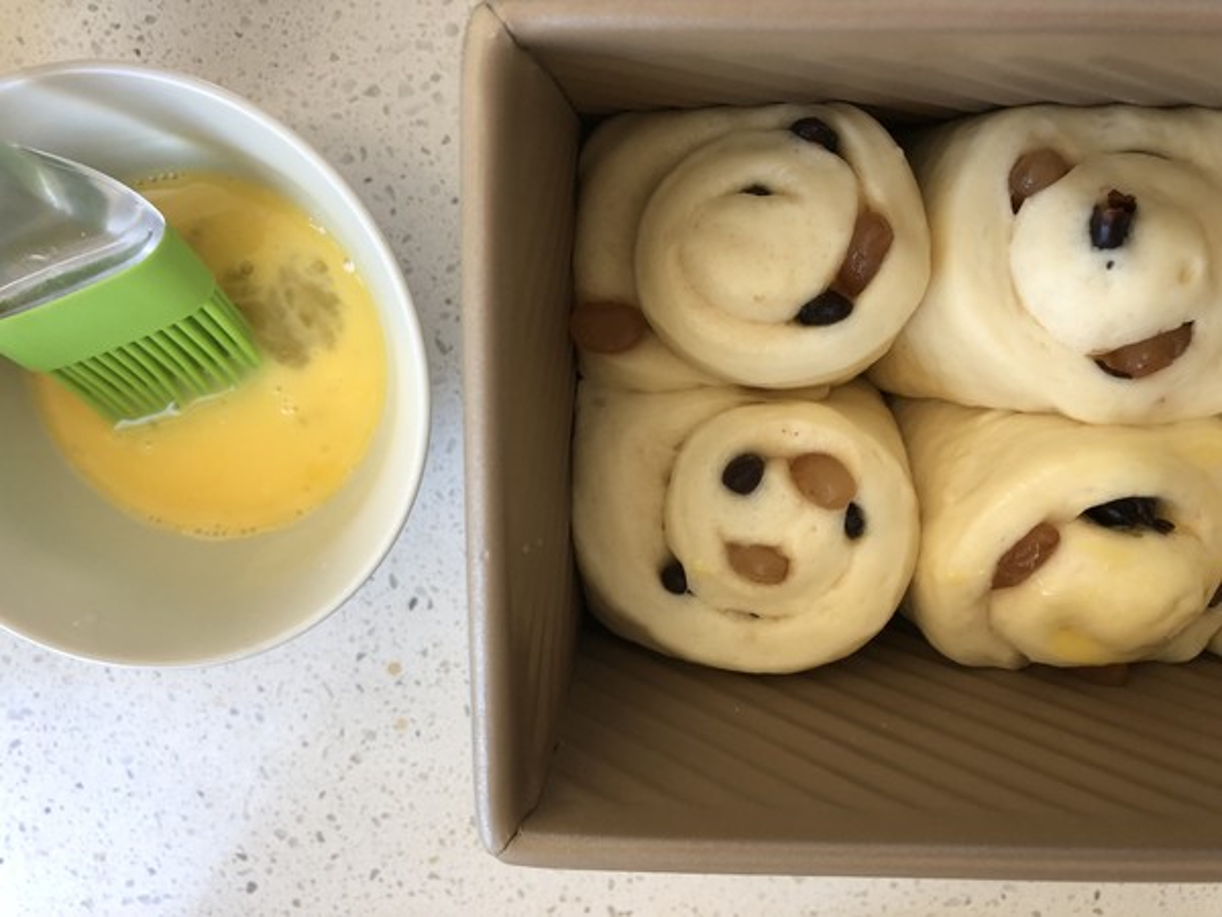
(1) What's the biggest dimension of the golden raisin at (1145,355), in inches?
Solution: 0.7 in
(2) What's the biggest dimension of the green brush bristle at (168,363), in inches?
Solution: 1.5 in
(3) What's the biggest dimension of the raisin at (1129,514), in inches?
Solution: 0.7 in
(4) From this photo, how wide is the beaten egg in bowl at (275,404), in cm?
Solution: 7.3 cm
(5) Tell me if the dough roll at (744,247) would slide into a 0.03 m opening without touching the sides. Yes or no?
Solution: No
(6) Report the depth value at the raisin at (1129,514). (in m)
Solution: 0.384 m
